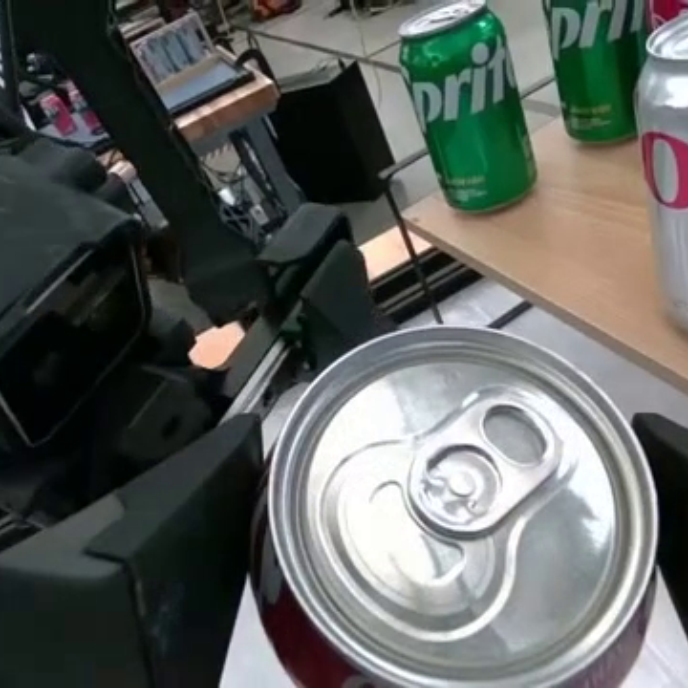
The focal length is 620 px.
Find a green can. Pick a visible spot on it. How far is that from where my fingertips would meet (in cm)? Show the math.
Where the fingertips would meet: pixel (459, 452), depth ≈ 10.9 cm
Green can: pixel (459, 73), depth ≈ 35.9 cm
Forward = object depth - fingertip depth = 35.9 - 10.9 = 25.0 cm
Right of the fingertips ≈ 2.4 cm
Down from the fingertips ≈ -17.7 cm
Distance = √(forward² + right² + down²) = √(25.0² + 2.4² + (-17.7)²) = 30.7 cm
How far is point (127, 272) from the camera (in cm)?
13.8
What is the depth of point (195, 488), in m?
0.075
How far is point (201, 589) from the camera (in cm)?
7.1
